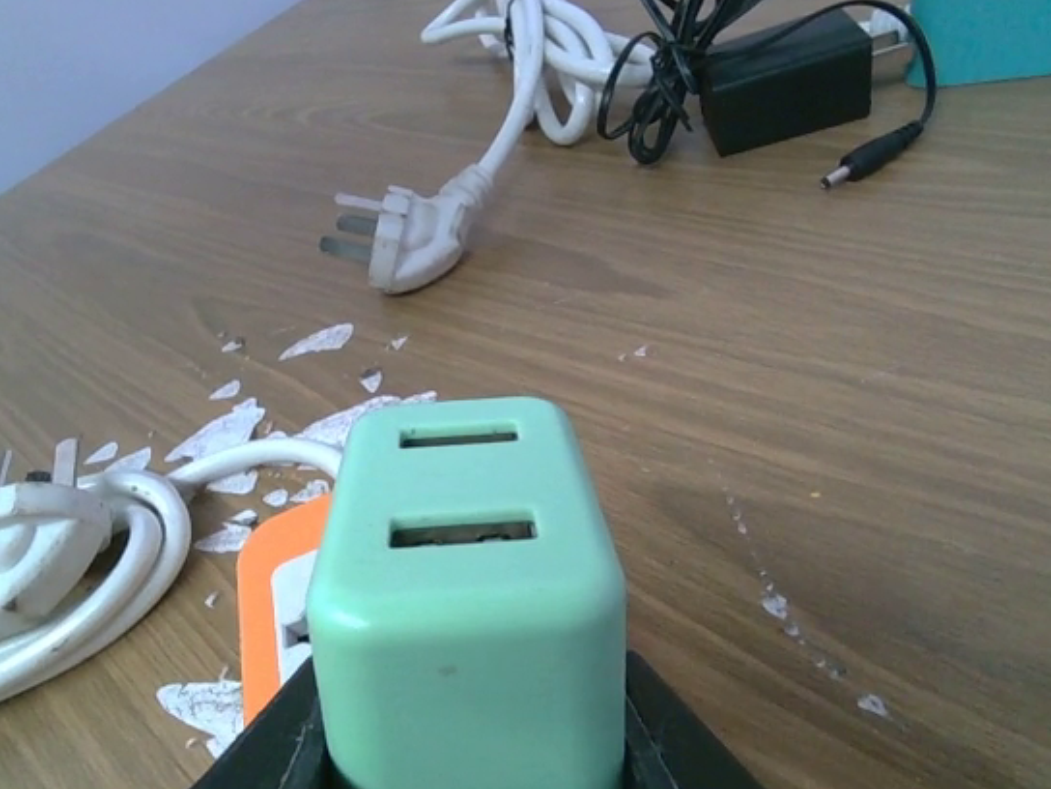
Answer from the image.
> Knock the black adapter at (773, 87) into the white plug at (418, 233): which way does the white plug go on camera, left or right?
left
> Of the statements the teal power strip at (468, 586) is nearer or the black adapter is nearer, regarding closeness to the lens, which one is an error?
the black adapter is nearer
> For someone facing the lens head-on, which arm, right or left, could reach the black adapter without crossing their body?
left
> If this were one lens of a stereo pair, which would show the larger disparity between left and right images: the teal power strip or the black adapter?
the teal power strip
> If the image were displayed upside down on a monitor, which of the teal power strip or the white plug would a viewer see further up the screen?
the teal power strip
